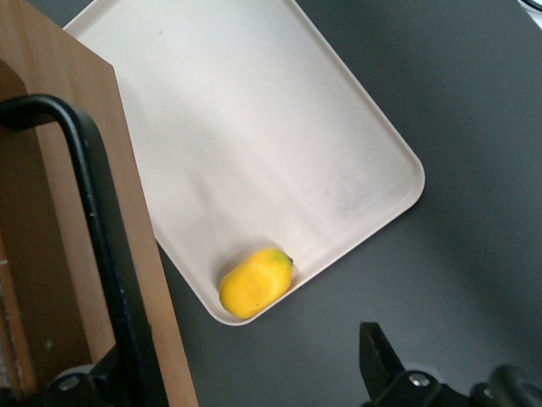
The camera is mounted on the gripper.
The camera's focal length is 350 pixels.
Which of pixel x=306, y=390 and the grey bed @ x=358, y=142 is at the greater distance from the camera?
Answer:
no grey bed visible
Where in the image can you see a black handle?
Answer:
x=103, y=254
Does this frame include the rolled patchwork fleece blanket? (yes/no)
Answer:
no
